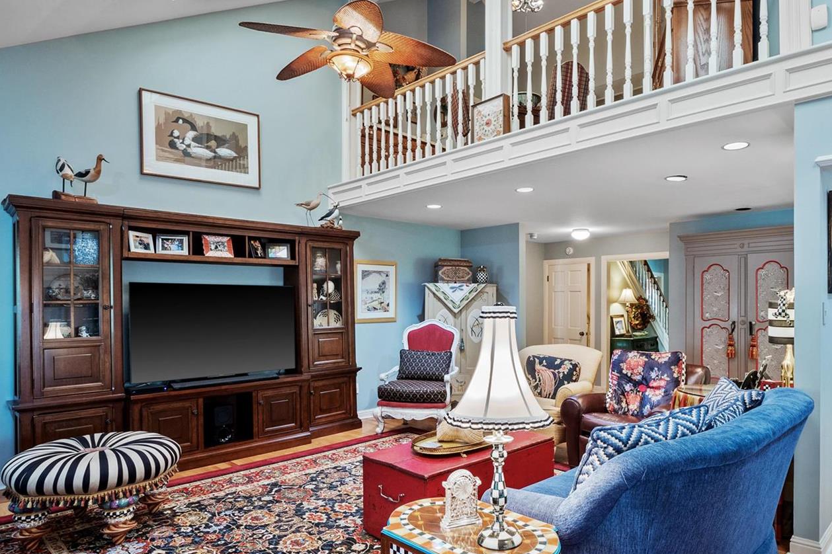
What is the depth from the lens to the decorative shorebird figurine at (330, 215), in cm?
504.0
